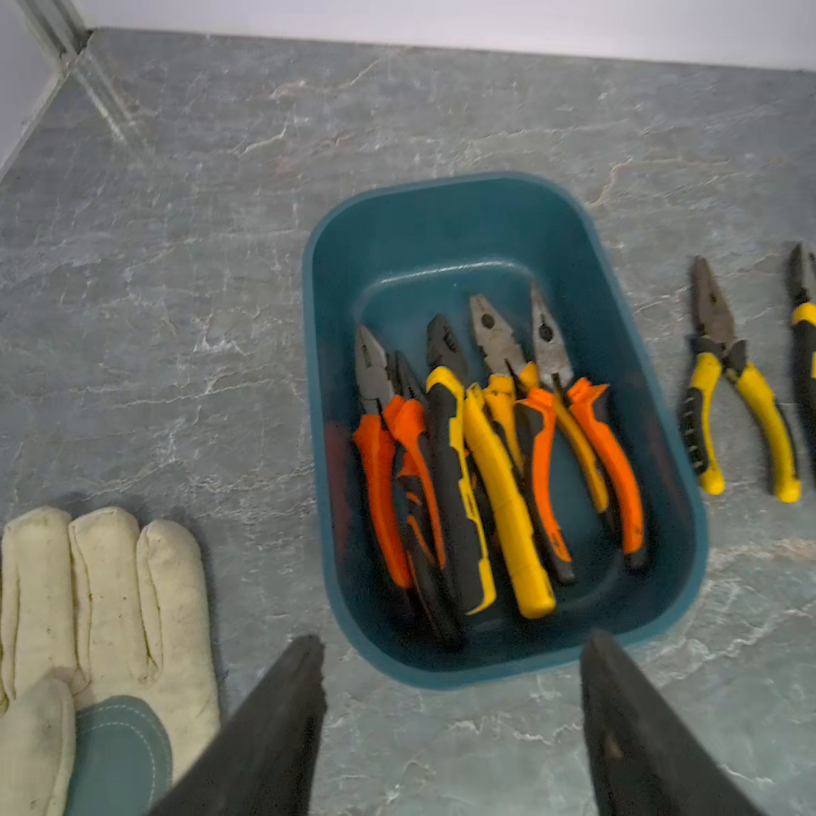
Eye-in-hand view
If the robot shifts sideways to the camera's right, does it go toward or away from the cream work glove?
away from
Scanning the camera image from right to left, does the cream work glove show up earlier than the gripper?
no
